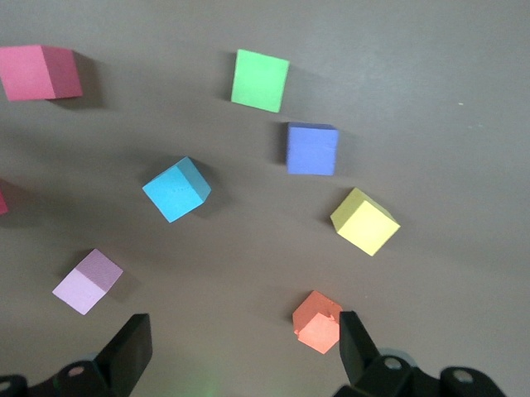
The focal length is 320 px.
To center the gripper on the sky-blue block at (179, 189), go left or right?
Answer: left
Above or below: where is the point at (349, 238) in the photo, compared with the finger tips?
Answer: above
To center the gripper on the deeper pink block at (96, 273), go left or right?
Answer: left
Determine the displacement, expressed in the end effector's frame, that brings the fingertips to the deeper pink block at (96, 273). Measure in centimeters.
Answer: left by 24.6 centimeters; down by 9.0 centimeters; forward by 31.6 centimeters
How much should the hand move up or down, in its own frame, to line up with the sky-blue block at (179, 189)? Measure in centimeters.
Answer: up by 4.3 centimeters
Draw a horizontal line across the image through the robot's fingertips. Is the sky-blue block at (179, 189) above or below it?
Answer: above
